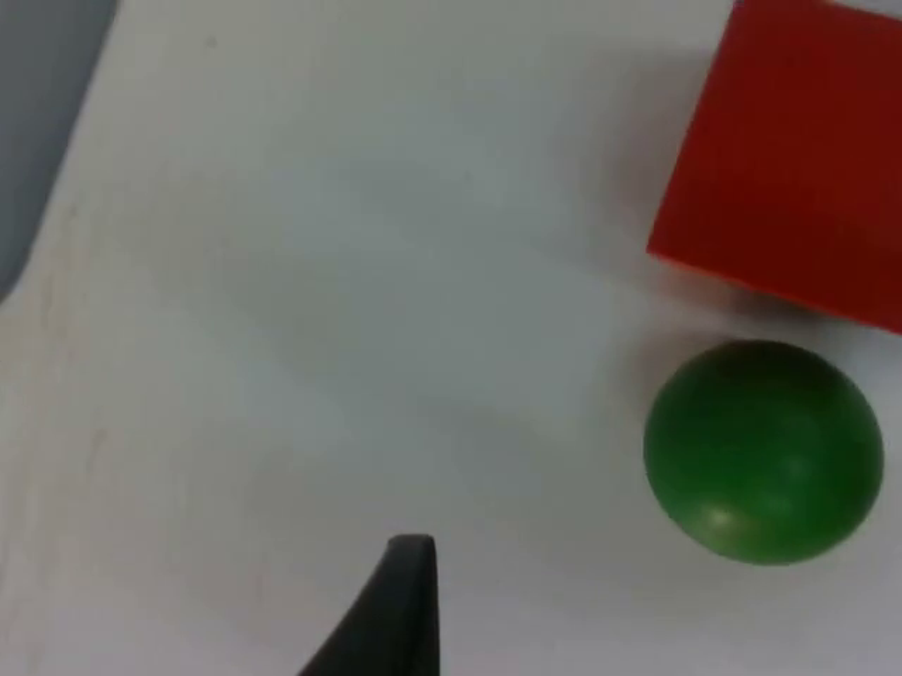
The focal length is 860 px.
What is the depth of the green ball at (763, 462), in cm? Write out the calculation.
Real size: about 4.3 cm
Opposite edges: (763, 341), (763, 565)
Apparent size = 565 - 341 = 224 px
Distance = focal length * real size / apparent size = 860 * 4.3 / 224 = 16.5 cm
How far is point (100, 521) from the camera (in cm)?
25.3
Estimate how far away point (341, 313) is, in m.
0.227
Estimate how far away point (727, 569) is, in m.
0.201
